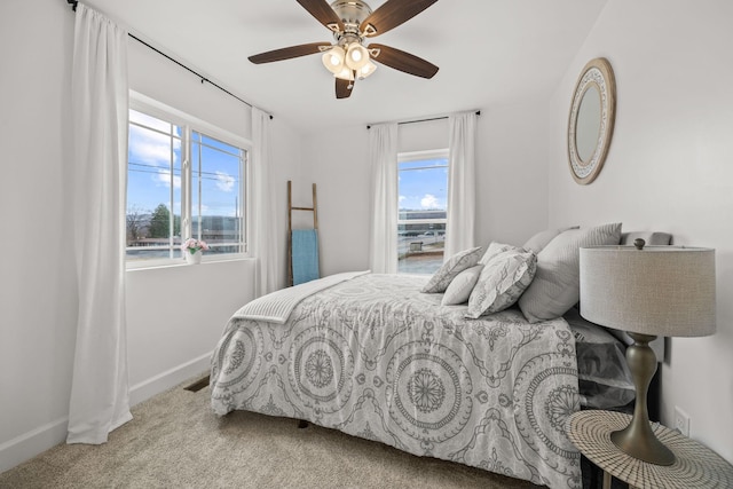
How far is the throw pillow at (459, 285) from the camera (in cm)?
179.9
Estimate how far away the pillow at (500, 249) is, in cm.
231.8
